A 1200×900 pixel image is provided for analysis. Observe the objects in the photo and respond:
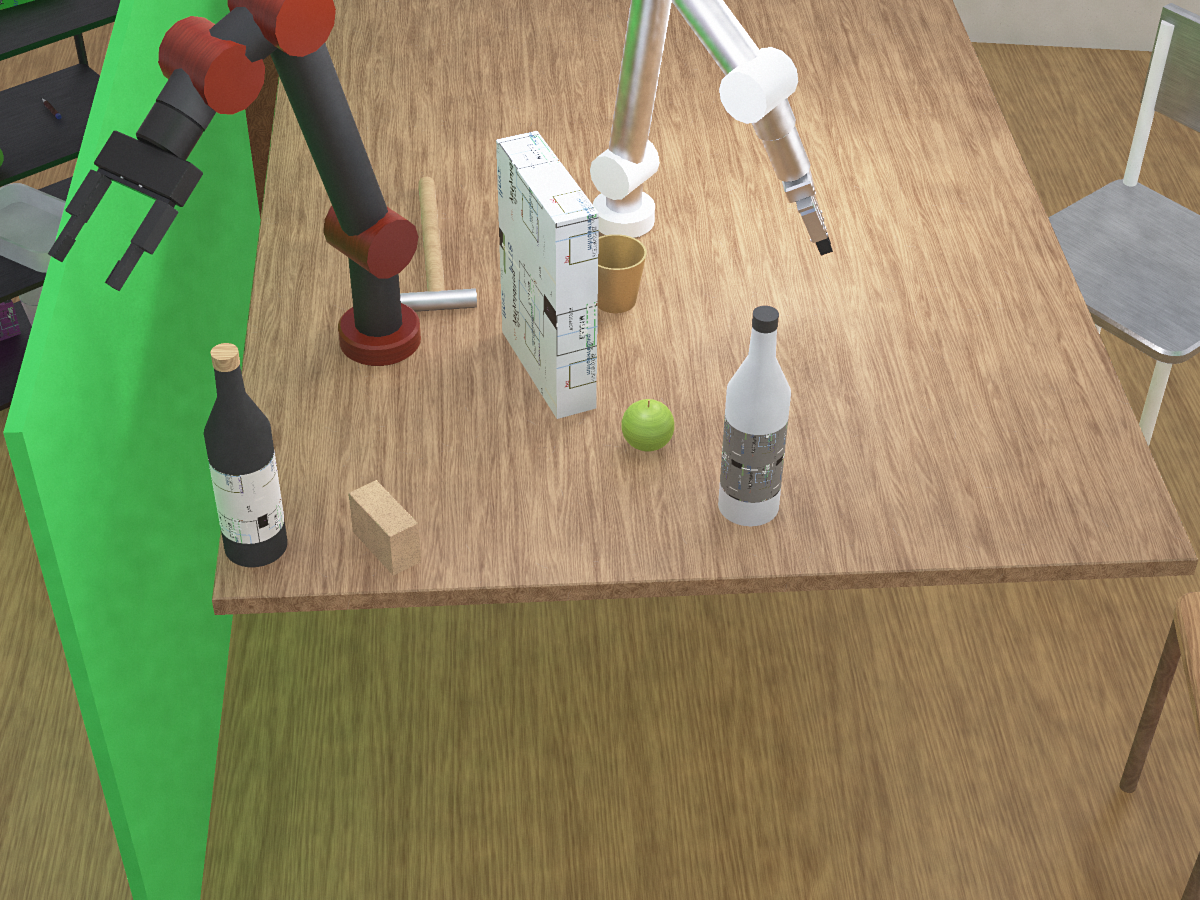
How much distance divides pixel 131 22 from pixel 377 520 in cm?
94.1

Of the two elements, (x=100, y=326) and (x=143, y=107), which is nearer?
(x=100, y=326)

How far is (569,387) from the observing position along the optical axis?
7.711 ft

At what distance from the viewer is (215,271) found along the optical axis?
130.79 inches

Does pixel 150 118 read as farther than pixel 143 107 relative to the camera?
No

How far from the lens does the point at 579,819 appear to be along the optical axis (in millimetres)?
3044

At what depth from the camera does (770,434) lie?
213.4 cm

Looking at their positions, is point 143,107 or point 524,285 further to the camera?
point 143,107

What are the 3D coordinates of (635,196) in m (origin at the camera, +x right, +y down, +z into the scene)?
(0.052, -0.373, 2.659)

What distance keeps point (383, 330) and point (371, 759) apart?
0.988 meters

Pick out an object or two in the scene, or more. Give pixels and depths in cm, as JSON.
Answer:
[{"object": "cup", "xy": [619, 272], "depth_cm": 248.8}, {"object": "hammer", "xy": [435, 262], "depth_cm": 259.2}]

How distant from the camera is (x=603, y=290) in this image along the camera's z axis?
2.520 meters

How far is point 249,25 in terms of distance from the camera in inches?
81.00

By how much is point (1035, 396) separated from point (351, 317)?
0.932 metres

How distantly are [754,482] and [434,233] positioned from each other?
0.726 m

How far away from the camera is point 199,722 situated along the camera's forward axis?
2.973 meters

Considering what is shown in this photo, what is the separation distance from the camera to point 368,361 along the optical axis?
2.447 m

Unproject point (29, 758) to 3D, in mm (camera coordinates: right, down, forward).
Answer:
(-986, 533, 3127)
